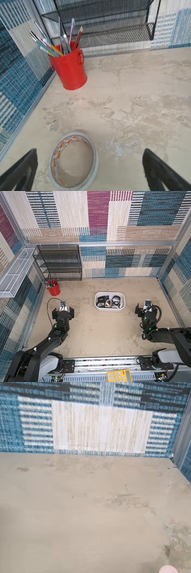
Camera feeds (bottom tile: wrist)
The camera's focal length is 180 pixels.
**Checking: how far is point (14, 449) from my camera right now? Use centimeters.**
50.5 centimeters.

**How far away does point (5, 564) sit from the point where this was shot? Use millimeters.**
231 millimeters.

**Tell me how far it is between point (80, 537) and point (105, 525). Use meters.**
0.047 meters.

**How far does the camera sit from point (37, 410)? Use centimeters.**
46.9 centimeters.

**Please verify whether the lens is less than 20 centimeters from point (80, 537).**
No.

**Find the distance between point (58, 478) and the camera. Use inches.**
15.6 inches.

